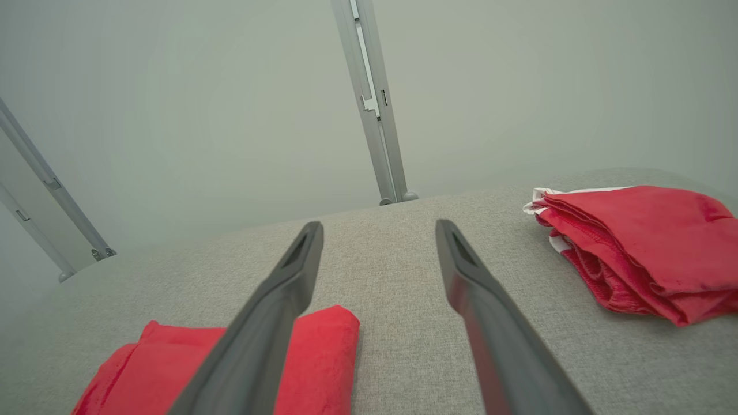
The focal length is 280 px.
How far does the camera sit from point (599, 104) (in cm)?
60.6

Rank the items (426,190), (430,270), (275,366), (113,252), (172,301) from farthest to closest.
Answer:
(113,252)
(426,190)
(172,301)
(430,270)
(275,366)

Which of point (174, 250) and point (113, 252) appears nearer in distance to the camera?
point (174, 250)

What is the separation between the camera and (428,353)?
21.2cm

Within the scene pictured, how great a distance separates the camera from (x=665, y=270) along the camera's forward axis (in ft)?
0.59

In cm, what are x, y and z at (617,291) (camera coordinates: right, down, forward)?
(17.6, 6.0, 19.4)

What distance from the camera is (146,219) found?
0.89 meters

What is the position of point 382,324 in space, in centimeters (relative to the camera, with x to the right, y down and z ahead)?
(1.3, 10.1, 24.4)

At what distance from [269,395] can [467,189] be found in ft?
2.40

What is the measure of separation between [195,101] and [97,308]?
20.28 inches

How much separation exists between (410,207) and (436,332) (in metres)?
0.23

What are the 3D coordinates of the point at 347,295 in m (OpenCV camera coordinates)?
(-0.020, 0.089, 0.283)

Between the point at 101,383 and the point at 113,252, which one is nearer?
the point at 101,383

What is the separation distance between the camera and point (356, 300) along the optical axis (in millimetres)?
273

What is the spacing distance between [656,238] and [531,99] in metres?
0.51

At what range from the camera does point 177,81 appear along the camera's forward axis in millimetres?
676

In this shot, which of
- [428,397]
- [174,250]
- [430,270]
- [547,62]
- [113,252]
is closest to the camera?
[428,397]

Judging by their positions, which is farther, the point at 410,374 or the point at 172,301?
the point at 172,301

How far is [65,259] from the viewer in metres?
0.86

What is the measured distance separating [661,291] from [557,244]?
0.315 ft

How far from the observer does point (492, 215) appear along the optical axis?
0.35 metres

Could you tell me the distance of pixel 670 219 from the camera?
0.762ft

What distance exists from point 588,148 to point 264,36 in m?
0.78
